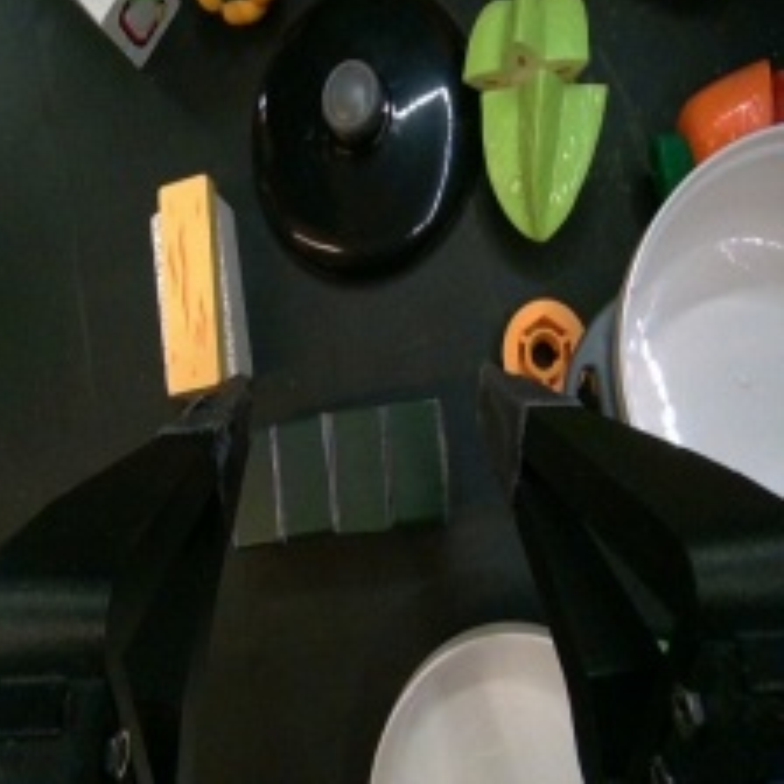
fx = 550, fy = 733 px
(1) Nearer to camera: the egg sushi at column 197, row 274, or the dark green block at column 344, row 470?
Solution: The dark green block
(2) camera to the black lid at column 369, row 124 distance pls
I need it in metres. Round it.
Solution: About 0.25 m
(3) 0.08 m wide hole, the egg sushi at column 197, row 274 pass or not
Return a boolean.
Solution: True
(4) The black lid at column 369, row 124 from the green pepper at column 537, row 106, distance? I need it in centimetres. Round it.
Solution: About 7 cm
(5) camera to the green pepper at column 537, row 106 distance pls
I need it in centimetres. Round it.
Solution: About 22 cm
